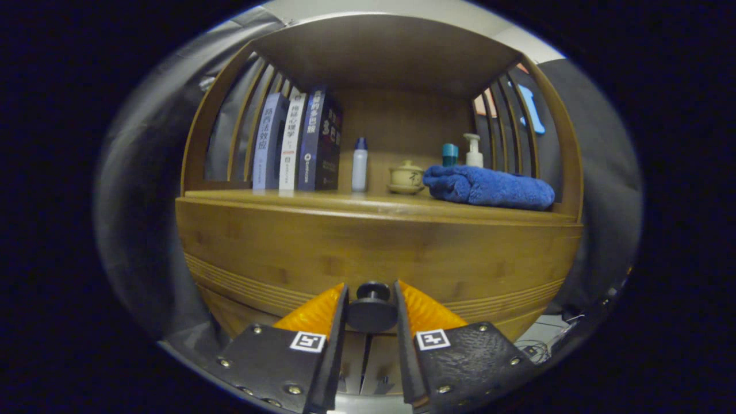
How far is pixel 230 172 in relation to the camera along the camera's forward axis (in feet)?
0.830

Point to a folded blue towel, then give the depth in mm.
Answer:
(489, 187), 178 mm

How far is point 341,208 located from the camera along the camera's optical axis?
14.3 centimetres

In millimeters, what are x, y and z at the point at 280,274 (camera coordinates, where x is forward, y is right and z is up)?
(144, -81, -60)

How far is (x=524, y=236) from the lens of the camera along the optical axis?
5.24 inches

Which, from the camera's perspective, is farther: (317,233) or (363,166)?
(363,166)

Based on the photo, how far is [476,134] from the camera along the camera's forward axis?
0.422 m

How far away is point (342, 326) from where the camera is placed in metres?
0.085

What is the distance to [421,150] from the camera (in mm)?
466

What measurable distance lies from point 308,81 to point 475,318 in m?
0.671

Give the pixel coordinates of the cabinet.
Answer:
[230, 322]

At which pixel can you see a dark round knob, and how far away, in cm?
(372, 313), 10.4 cm

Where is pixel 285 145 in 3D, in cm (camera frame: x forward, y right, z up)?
(32.4, -17.5, 15.8)

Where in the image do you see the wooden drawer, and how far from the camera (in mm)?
[373,253], 137 mm

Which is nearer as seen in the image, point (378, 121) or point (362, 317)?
point (362, 317)

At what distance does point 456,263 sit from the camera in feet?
0.445

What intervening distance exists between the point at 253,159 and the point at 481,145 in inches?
21.37

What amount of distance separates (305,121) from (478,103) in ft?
1.591

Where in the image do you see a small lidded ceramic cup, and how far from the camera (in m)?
[406,176], 0.376 m

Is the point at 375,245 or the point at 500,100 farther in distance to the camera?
the point at 500,100

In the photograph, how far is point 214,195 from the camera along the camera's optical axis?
0.155 metres

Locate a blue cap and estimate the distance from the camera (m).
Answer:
[362, 144], 0.385 m

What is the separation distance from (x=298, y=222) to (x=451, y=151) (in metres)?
0.379
